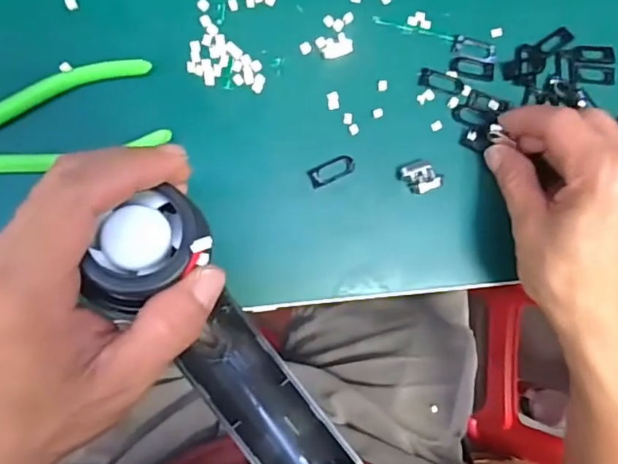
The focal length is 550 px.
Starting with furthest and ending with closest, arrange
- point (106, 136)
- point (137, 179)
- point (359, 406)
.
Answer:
point (359, 406), point (106, 136), point (137, 179)

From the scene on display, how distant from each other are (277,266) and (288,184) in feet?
0.16

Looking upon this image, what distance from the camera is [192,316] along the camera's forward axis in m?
0.22

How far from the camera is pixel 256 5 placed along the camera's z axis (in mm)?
327

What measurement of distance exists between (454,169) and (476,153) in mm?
19

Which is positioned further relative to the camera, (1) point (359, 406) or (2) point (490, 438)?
(2) point (490, 438)

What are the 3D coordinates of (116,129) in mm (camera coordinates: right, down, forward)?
(-108, -58, 312)

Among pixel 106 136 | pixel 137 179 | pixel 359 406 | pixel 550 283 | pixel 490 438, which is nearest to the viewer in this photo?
pixel 137 179

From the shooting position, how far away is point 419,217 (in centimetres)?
33.1

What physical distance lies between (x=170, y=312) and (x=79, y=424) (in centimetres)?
5.9

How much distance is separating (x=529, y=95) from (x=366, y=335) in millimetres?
263

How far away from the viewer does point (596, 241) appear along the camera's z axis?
0.27 meters

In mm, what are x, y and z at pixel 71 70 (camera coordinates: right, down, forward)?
(-132, -90, 309)

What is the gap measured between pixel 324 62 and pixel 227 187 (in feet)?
0.31

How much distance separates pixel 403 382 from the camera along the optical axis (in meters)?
0.46

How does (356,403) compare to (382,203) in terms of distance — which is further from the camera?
(356,403)

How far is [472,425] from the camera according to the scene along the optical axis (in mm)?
1050

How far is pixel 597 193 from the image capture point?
0.26m

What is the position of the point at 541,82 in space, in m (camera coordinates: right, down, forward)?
(0.149, -0.096, 0.345)

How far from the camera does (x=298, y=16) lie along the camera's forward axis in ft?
1.08

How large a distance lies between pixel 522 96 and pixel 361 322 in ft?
0.85

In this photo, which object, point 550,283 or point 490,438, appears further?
point 490,438

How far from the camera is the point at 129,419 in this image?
1.461ft
